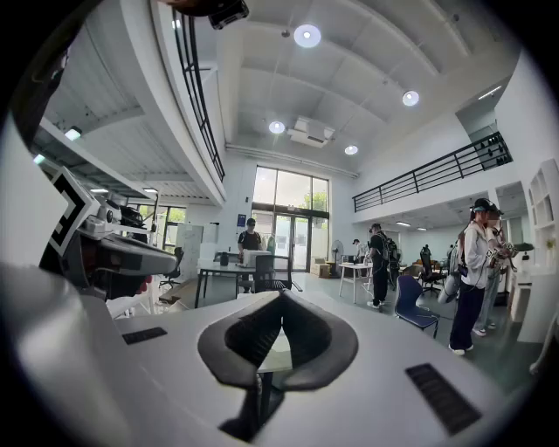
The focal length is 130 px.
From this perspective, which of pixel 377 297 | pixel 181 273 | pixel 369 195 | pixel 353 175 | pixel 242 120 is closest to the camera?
pixel 377 297

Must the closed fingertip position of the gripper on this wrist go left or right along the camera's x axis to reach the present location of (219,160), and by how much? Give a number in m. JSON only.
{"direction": "left", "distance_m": 2.289}

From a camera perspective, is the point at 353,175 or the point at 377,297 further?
the point at 353,175

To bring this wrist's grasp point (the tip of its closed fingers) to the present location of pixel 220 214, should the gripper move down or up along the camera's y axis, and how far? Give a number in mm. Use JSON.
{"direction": "up", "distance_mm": 494}

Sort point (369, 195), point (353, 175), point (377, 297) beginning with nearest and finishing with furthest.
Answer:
point (377, 297), point (369, 195), point (353, 175)

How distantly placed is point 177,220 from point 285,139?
19.587 feet

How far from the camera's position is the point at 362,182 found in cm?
606.1

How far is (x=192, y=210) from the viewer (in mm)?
4739

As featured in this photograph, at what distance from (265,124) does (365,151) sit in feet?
16.802

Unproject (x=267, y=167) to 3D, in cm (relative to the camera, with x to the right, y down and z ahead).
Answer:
(-74.3, -278.3, 600.7)

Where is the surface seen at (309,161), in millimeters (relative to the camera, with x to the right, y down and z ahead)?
(1259, -3036, 5920)

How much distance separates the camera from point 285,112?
436.4 cm

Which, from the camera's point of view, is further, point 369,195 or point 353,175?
point 353,175

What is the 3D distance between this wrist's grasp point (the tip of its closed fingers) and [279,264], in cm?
187.2

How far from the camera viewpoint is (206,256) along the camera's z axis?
4311 millimetres

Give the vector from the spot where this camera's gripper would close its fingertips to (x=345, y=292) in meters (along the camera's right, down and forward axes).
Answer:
(1.735, 1.829, 3.158)

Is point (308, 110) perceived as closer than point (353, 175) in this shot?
Yes

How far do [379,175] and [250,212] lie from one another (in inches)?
233.73

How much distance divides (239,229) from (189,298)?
3146 millimetres

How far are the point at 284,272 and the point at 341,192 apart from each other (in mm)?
6112

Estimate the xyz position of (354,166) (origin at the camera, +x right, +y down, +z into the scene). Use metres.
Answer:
(3.985, -3.328, 6.587)

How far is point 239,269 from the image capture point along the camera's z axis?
201.4 cm

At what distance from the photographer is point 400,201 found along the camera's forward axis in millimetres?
3987

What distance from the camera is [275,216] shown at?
19.302 feet

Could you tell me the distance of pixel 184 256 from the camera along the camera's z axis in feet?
13.261

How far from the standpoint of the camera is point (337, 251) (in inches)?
210.78

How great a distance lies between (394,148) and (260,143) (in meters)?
5.863
